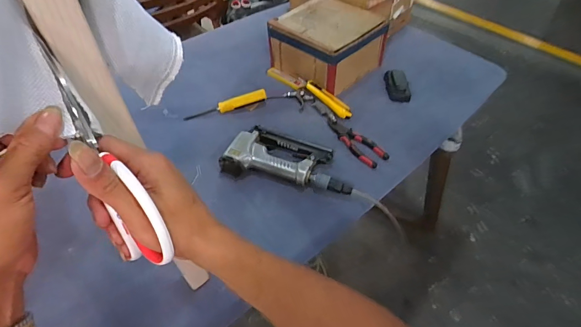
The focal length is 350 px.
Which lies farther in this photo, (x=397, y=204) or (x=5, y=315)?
(x=397, y=204)

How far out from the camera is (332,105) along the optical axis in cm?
81.9

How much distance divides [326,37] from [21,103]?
26.93 inches

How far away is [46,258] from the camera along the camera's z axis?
0.552 metres

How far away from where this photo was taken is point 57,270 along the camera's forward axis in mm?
552

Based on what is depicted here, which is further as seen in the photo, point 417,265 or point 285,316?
point 417,265

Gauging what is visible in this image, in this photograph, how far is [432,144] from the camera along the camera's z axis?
0.847 metres

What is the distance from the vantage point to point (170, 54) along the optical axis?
355 mm

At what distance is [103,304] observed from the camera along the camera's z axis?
1.767 feet

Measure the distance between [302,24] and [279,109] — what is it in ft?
0.730

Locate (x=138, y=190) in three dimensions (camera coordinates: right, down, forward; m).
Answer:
(-0.110, 0.020, 0.252)

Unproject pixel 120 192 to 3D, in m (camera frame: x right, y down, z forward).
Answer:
(-0.121, 0.021, 0.249)

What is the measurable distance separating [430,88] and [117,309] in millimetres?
1018

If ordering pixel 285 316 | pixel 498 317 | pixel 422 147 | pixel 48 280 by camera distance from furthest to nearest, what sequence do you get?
pixel 498 317
pixel 422 147
pixel 48 280
pixel 285 316

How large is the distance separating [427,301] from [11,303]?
130.5 centimetres

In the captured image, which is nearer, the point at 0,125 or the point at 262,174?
the point at 0,125

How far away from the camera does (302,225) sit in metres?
0.640

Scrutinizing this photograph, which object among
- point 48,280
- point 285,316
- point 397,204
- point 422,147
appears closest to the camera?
point 285,316

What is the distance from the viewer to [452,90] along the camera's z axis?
3.277ft

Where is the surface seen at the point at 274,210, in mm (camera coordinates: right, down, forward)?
(-29, 87, 655)

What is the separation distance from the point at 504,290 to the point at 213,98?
3.937 feet

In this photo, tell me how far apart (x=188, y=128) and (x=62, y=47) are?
52.2cm

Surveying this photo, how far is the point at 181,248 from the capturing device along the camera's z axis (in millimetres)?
274
